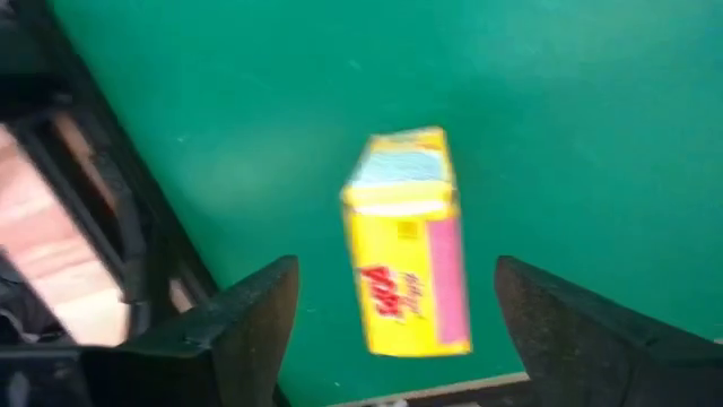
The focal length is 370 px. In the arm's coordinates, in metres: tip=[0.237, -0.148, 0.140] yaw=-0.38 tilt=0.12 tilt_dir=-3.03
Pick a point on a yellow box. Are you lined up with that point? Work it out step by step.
Yellow box: pixel (400, 188)
Going straight down, the gripper lands at: (400, 233)
Error right in the picture ≈ -0.001 m
Error up in the picture ≈ 0.015 m
Picture right, in the arm's axes = (cos(yaw), sin(yaw)) = (cos(-0.38), sin(-0.38)) = (0.929, -0.371)
Picture up, in the arm's axes = (-sin(yaw), cos(yaw)) = (0.371, 0.929)
Move = error right × picture right + error up × picture up = -0.001 × (0.929, -0.371) + 0.015 × (0.371, 0.929) = (0.005, 0.014) m
Target = tip + move = (0.237, -0.148) + (0.005, 0.014) = (0.242, -0.134) m
Length of the move = √(0.005² + 0.014²) = 0.015 m
Lined up (within 0.02 m)? 0.015 < 0.02, so yes
